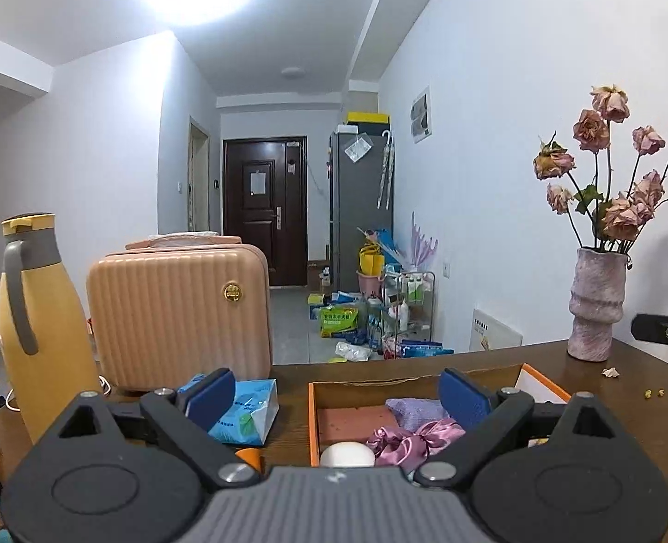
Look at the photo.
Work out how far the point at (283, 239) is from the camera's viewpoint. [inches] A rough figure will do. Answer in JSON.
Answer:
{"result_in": 185}
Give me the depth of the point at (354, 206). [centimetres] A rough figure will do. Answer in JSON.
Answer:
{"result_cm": 302}
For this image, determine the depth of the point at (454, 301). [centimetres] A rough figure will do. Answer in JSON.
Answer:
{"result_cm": 183}
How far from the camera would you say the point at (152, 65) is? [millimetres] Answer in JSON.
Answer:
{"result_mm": 2195}
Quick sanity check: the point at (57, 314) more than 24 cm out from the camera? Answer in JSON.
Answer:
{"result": true}
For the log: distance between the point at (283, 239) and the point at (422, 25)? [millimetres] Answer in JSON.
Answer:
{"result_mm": 3341}
